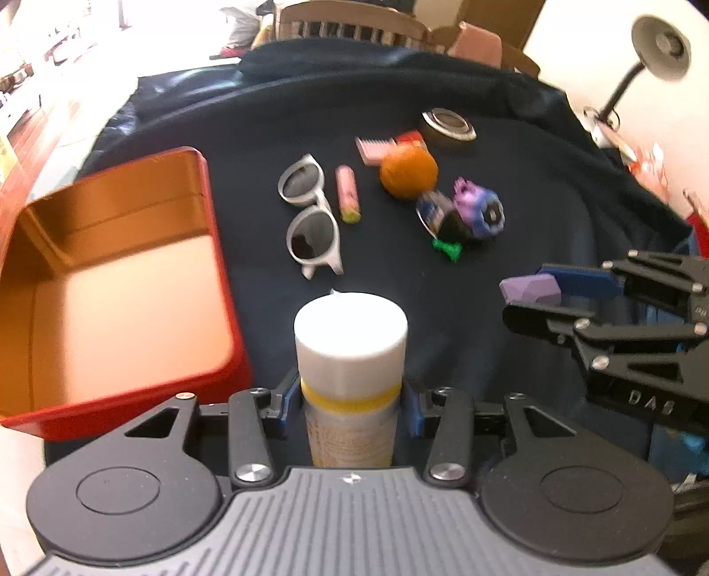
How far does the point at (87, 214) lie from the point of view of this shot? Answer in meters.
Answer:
0.215 m or so.
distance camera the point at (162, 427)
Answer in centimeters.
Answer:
It's 8.0 cm away.
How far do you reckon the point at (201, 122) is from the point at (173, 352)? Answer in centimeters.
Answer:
Straight line: 24.0 cm.
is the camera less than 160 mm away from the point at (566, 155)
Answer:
no
